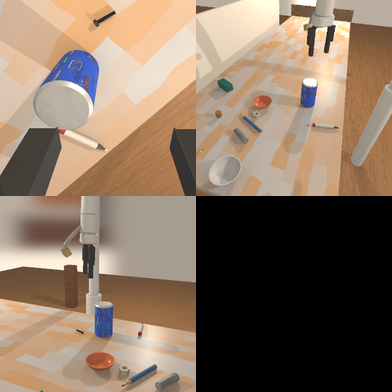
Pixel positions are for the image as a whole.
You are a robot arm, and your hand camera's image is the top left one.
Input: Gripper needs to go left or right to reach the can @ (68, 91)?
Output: left
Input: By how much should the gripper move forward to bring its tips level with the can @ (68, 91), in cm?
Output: 9.2 centimeters
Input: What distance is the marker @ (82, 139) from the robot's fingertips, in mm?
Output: 287 millimeters
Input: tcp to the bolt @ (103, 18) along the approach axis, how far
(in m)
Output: 0.210 meters
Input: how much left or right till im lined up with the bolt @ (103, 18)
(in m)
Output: left by 0.019 meters
